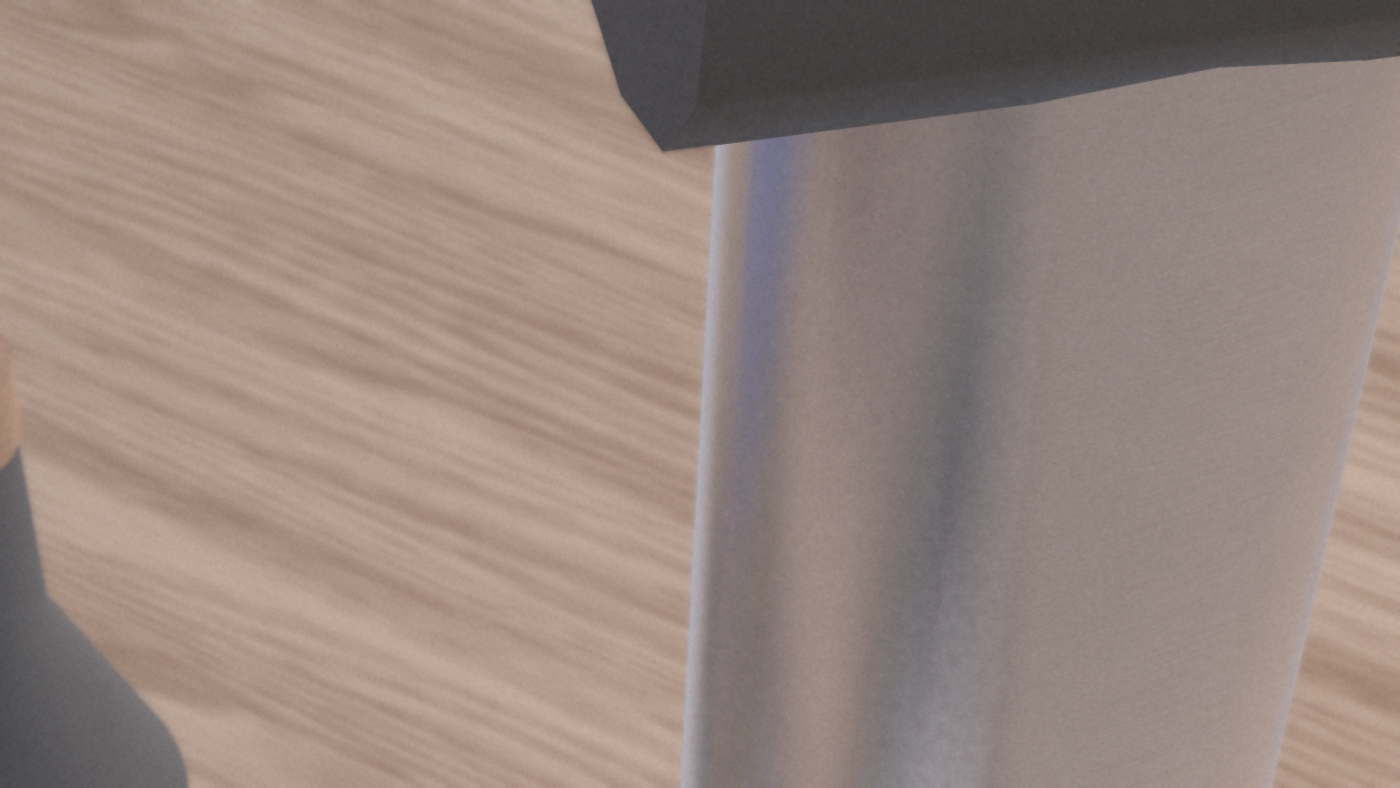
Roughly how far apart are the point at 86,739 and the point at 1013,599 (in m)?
0.411

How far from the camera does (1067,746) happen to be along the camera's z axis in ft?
1.495

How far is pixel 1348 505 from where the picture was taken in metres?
2.149

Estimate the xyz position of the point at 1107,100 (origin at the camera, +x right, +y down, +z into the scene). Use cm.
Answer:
(3.5, -2.5, 38.4)

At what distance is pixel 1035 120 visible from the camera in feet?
1.268

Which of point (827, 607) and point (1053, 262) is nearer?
point (1053, 262)

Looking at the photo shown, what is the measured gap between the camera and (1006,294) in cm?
40.4

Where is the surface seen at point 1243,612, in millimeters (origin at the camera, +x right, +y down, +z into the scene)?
(55, 22, 449)

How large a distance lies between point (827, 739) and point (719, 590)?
2.0cm

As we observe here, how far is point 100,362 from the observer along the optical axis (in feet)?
7.247

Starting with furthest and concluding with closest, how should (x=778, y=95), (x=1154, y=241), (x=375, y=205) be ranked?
(x=375, y=205) → (x=1154, y=241) → (x=778, y=95)

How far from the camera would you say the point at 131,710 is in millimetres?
838

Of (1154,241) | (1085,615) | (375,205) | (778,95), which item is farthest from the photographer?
(375,205)

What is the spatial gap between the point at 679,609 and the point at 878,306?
1684 millimetres

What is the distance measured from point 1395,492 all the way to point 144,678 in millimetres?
605

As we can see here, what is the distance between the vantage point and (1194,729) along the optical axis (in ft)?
1.514

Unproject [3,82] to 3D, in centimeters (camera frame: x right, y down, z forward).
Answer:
(-36.8, -16.5, 236.3)

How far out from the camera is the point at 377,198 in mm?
2300

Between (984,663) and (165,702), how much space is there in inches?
64.11

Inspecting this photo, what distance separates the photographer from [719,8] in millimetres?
350

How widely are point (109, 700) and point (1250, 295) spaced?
45.5 centimetres

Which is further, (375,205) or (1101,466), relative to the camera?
(375,205)

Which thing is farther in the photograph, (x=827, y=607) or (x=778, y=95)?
(x=827, y=607)
